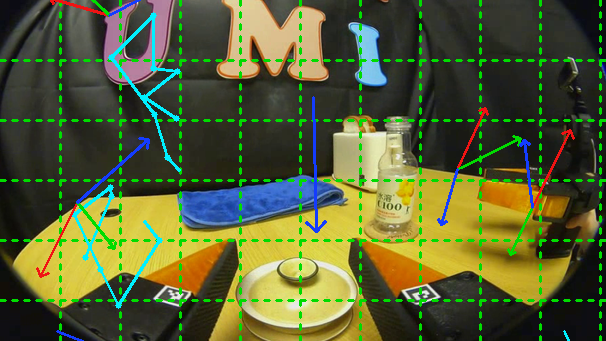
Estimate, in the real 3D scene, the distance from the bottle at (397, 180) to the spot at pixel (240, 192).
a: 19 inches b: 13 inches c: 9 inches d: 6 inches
b: 13 inches
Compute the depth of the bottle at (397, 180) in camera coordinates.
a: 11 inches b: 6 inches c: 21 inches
a: 11 inches
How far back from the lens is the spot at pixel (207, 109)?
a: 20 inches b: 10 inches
a: 20 inches
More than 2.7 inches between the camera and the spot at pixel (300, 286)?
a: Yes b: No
a: Yes
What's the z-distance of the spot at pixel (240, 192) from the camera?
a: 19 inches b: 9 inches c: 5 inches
a: 19 inches
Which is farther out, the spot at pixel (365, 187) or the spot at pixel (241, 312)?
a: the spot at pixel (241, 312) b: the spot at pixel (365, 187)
b: the spot at pixel (365, 187)
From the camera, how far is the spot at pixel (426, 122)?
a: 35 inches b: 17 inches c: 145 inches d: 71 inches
a: 35 inches
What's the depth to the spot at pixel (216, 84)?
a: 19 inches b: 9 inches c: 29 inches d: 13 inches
a: 19 inches
